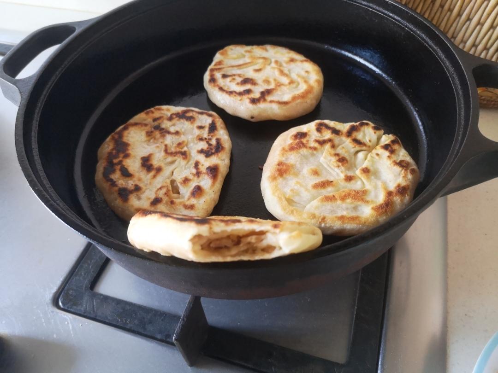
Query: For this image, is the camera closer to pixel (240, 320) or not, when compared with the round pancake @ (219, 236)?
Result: No
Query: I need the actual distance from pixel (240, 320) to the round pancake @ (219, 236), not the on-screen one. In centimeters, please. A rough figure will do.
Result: 12 centimeters
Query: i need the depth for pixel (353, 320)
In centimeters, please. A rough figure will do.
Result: 46 centimeters
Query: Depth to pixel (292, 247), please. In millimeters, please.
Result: 361 millimeters
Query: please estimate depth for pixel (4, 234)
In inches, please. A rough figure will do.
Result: 21 inches
